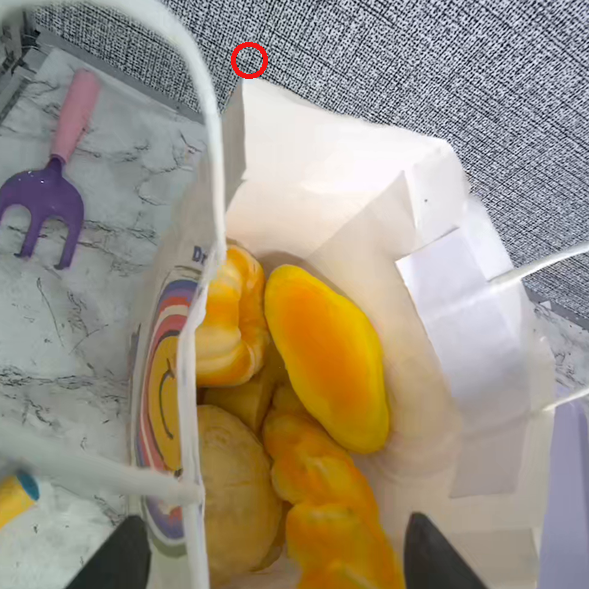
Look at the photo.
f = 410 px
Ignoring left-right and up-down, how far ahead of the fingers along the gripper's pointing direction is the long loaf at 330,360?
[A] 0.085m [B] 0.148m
B
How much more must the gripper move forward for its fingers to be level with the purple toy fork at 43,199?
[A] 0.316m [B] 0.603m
A
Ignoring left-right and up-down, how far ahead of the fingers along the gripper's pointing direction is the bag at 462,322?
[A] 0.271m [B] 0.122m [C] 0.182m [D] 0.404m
B
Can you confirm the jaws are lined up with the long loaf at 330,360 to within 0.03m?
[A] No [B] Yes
A
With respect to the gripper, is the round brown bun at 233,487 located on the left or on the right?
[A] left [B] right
A
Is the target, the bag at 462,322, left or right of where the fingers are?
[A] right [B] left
A
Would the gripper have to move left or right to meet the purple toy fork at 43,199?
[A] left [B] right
A
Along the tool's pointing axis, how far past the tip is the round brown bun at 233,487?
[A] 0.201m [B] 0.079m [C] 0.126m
C
